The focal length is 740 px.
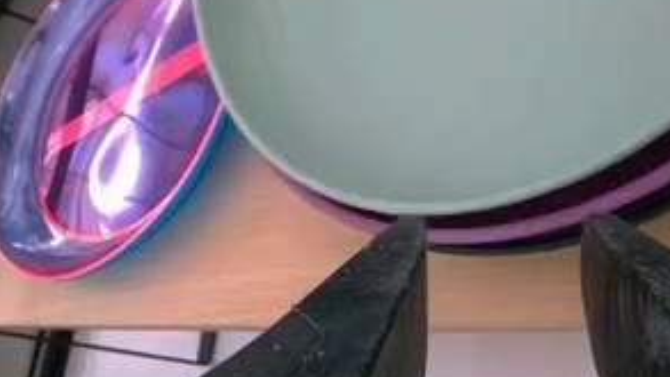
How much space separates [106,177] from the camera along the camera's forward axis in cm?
32.8

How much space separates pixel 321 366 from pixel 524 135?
134 millimetres

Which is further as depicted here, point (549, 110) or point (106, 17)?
point (106, 17)

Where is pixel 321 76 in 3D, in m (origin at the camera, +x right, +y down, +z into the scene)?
(-0.004, -0.035, 0.231)

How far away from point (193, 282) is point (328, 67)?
10.0cm

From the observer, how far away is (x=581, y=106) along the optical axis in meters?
0.179

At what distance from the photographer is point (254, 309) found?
26.0cm

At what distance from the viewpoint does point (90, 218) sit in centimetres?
32.2

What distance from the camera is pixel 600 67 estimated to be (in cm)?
17.9

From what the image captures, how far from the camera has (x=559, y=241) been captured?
6.50 inches

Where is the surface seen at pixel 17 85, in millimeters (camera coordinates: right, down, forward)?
(-147, -49, 368)

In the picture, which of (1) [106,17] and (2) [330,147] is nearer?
(2) [330,147]

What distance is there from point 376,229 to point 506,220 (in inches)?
1.68

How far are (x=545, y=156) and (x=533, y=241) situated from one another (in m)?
0.024

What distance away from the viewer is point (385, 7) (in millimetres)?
231

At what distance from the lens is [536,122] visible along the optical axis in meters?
0.186

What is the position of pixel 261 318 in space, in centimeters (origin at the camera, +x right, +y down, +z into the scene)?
(-2.3, 4.3, 25.8)

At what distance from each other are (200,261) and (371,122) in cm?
10.1

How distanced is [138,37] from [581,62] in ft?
0.729

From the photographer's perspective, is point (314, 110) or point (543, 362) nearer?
point (314, 110)

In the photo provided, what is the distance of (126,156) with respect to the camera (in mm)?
324

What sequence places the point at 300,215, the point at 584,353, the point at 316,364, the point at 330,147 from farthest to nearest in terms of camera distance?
the point at 584,353 → the point at 300,215 → the point at 330,147 → the point at 316,364

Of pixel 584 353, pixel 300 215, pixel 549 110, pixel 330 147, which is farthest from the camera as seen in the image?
pixel 584 353
